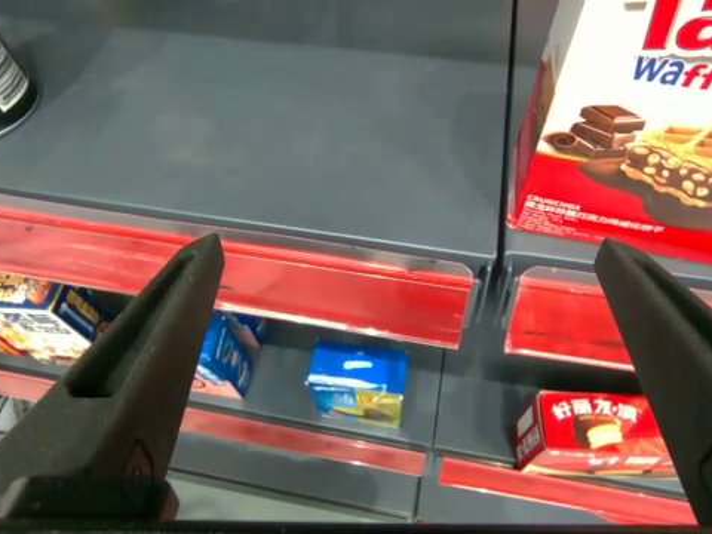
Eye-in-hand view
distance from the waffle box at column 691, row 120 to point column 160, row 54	28.5 centimetres
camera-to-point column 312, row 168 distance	24.4 centimetres
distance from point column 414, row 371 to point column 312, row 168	40.9 centimetres
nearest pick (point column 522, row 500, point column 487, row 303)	point column 487, row 303
